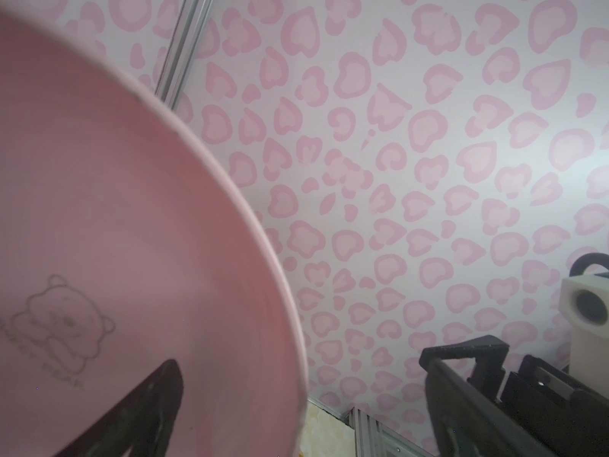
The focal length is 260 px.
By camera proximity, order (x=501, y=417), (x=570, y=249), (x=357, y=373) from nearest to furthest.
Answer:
(x=501, y=417), (x=570, y=249), (x=357, y=373)

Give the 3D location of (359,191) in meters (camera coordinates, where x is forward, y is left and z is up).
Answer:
(0.538, -0.115, 0.072)

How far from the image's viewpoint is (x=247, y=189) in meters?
0.560

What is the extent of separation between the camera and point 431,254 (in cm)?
56.1

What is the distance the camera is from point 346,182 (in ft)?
1.756

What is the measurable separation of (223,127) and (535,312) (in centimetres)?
76.8

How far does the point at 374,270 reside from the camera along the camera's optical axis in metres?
0.588

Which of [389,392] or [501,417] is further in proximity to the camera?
[389,392]

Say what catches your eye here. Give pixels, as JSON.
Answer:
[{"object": "pink plate", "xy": [83, 237]}]

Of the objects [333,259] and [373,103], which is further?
[333,259]

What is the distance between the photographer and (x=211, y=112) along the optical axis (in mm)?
516

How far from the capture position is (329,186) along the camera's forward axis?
1.776 feet

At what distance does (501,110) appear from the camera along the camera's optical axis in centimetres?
46.9

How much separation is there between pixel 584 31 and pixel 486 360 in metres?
0.546

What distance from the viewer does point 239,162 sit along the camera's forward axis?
54.3 centimetres

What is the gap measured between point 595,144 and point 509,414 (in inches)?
20.53

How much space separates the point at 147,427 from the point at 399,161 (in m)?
0.528

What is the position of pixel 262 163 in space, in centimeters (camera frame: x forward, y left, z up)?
(53.9, 9.0, 12.9)
